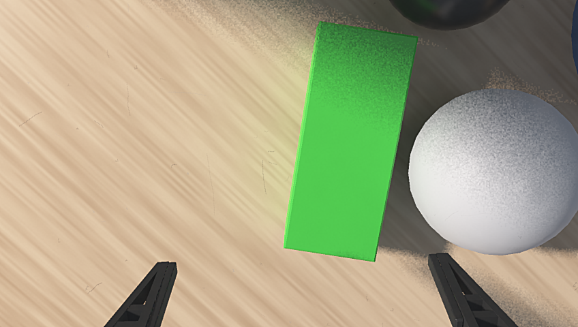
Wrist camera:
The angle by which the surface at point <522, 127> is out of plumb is 54°.
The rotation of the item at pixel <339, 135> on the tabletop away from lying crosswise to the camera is 81°.
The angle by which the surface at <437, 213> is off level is 63°.
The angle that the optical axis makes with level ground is 80°.
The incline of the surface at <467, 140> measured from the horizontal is 50°.
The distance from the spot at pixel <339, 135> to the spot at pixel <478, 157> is 5.4 centimetres.
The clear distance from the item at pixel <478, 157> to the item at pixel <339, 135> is 0.7 centimetres.
